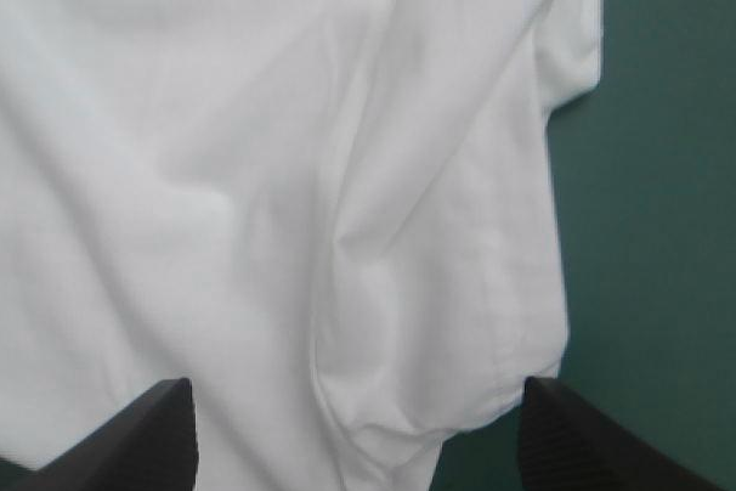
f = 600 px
> Which way should the camera pan to bring the teal-green cover at <663, 244> to the middle of the frame: right or left? Answer in JSON.
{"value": "right"}
> The T-shirt at <202, 182> sits toward which compass direction, east or west, if this photo was taken with the camera level and looking north? Answer in JSON.
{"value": "west"}
